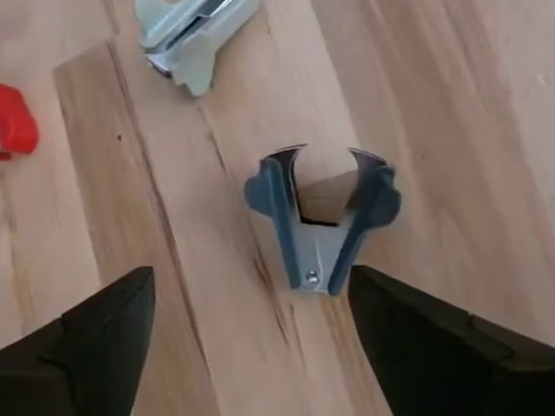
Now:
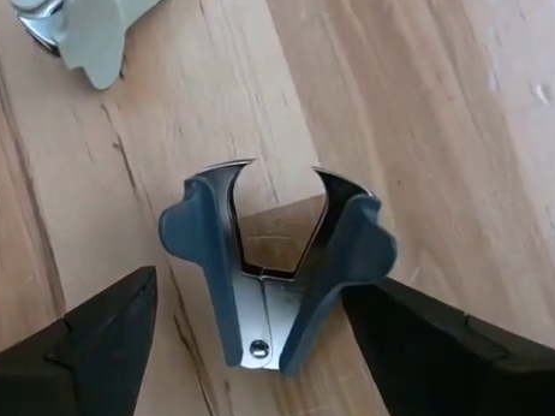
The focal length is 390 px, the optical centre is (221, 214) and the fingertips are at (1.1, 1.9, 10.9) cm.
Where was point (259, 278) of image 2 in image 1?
[313, 227]
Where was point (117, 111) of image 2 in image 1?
[209, 111]
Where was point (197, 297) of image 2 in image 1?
[269, 242]
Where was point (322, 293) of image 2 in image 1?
[354, 237]
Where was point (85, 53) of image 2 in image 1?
[187, 73]
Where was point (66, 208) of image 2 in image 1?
[175, 183]
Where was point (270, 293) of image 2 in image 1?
[319, 238]
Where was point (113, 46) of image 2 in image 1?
[206, 66]
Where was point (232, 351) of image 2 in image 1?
[294, 280]
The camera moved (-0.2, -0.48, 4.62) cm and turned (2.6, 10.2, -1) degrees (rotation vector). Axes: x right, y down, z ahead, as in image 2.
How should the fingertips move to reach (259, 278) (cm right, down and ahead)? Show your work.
In image 1: (313, 227)
Lens distortion: small
Without the rotation = (313, 227) rotated by (-2.6, -10.2, 1) degrees = (242, 245)
Shift in y = 245 - 278 = -33 px
Pixels from centre = 245 - 214 = 31 px
Depth = (focal length * move down - pixels from centre * move ahead) / shift = (390 * (-0.48) - 31 * 4.62) / (-33) = (-187.2 - 143.22) / (-33) = -330.42 / (-33) = 10.0 cm
Right of the camera = (x - centre x) * depth / focal length = (259 - 221) * 10.0 / 390 = 1.0 cm
Down from the camera = (y - centre y) * depth / focal length = (278 - 214) * 10.0 / 390 = 1.6 cm
From the fingertips = (right, down, depth) - fingertips = (1.0, 1.6, 10.0) - (1.1, 1.9, 10.9) = (-0.1, -0.3, -0.9) cm
Between the fingers? yes
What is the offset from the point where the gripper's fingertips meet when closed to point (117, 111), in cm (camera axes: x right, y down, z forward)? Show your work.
In image 1: (209, 111)
Lens distortion: small
Without the rotation = (209, 111) rotated by (-2.6, -10.2, 1) degrees = (141, 127)
Shift in x = 141 - 117 = 24 px
Pixels from centre = 141 - 221 = -80 px
Depth = (focal length * move right - pixels from centre * move ahead) / shift = (390 * (-0.2) - (-80) * 4.62) / 24 = (-78 - (-369.6)) / 24 = 291.6 / 24 = 12.2 cm
Right of the camera = (x - centre x) * depth / focal length = (117 - 221) * 12.2 / 390 = -3.3 cm
Down from the camera = (y - centre y) * depth / focal length = (111 - 214) * 12.2 / 390 = -3.2 cm
From the fingertips = (right, down, depth) - fingertips = (-3.3, -3.2, 12.2) - (1.1, 1.9, 10.9) = (-4.4, -5.1, 1.3) cm
Between the fingers? no
